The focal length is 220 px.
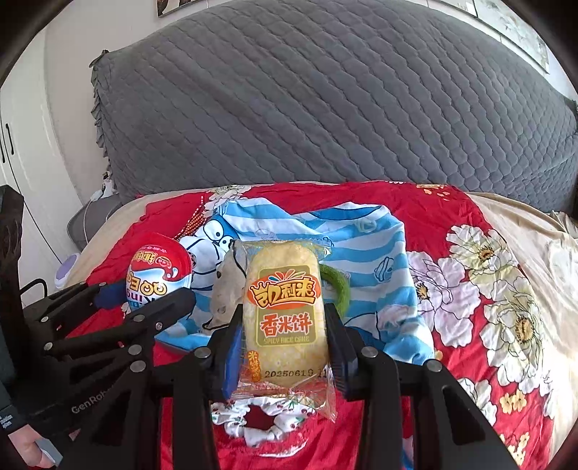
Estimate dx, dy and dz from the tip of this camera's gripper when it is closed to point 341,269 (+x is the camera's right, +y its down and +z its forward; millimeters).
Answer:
(70, -13, 159)

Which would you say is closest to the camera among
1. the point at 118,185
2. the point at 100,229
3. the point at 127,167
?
the point at 100,229

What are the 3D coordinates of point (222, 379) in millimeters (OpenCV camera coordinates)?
(-23, 44, 66)

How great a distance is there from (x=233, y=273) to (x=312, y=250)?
11.3 centimetres

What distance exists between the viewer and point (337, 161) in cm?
51.1

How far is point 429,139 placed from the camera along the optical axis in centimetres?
43.1

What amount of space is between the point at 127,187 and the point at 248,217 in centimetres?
59.8

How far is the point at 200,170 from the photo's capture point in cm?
56.3

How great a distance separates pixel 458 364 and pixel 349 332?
0.643 feet

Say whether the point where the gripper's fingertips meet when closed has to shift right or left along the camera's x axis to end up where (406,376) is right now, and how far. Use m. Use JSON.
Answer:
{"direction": "right", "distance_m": 0.043}

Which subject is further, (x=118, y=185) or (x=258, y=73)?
(x=118, y=185)

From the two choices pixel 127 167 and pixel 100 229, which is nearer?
pixel 100 229

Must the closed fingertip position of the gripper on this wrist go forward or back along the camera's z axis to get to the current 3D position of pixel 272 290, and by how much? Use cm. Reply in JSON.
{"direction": "back", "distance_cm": 2.2}

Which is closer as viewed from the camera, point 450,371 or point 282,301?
point 282,301

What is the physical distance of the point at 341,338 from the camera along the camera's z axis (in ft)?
0.28

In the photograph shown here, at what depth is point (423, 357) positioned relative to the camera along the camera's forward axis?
0.481 feet

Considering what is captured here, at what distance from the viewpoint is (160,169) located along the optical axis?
0.56 m

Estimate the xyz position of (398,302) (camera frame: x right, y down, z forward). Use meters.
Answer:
(0.115, 0.052, 0.205)

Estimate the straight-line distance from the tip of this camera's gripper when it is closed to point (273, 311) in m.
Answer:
0.03

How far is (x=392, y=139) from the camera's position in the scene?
1.493 ft

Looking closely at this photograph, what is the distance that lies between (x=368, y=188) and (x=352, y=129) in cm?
17.0

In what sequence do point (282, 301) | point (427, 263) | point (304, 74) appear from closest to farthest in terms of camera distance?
point (282, 301)
point (427, 263)
point (304, 74)

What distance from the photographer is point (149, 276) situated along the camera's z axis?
0.400ft

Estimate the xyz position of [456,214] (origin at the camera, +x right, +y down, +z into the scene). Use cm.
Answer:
(32.3, -7.3, 33.1)

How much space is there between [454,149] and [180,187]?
0.80m

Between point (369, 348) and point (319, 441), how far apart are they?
0.16m

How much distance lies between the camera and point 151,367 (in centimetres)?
6.7
